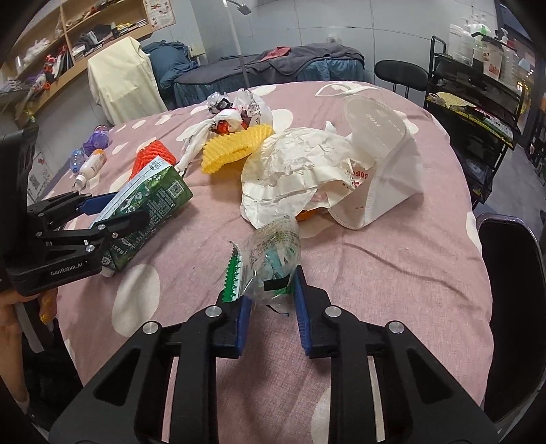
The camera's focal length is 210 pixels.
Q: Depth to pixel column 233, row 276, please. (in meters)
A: 0.101 meters
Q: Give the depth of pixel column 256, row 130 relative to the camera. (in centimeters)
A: 23.9 centimeters
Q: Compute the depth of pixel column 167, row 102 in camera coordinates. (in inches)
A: 66.8 inches
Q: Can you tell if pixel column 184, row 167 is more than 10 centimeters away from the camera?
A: yep
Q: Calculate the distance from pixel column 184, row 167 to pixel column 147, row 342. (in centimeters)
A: 24.6 centimeters
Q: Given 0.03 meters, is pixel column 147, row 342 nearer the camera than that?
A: nope
